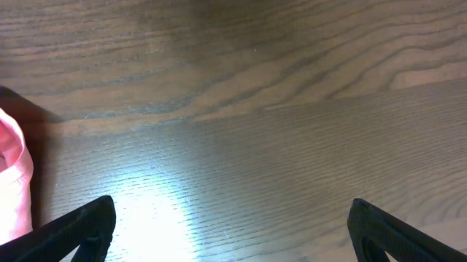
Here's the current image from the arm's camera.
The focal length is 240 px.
**Is the pink T-shirt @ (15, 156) less than 10 centimetres away from the gripper tips or not? True or false?**
false

